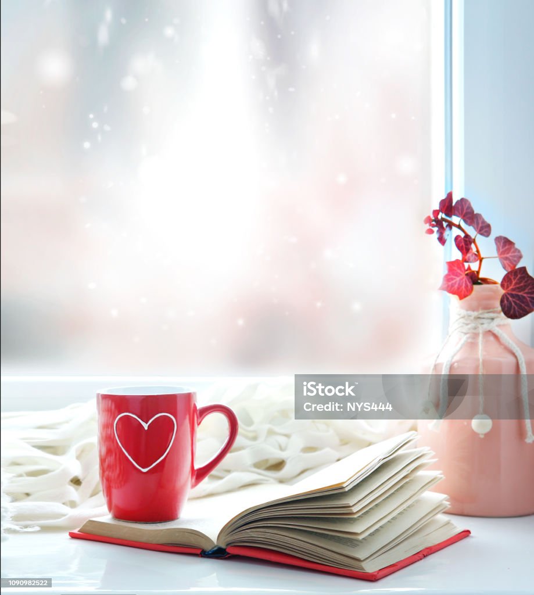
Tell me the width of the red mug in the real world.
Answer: 4.2 inches
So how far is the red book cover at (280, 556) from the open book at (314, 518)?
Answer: 1.4 inches
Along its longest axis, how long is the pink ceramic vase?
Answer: 7.7 inches
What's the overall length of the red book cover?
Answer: 10.9 inches
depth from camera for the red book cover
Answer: 25.3 inches
